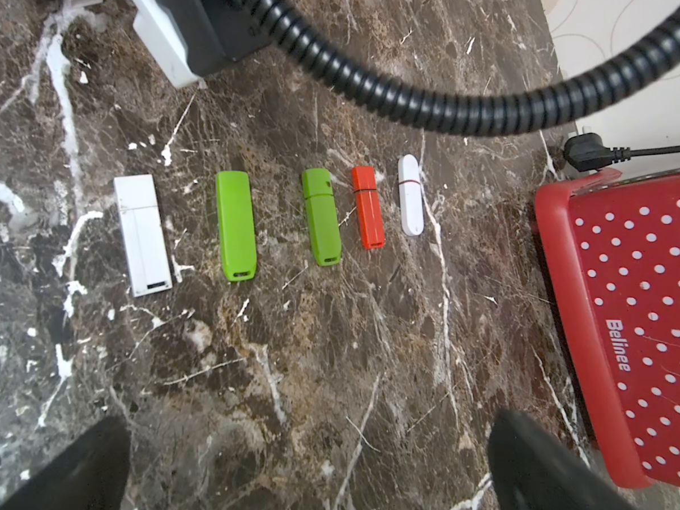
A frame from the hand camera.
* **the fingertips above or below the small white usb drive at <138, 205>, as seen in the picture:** below
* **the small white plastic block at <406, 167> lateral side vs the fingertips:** right
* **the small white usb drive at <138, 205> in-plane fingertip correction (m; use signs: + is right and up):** -0.089, 0.007
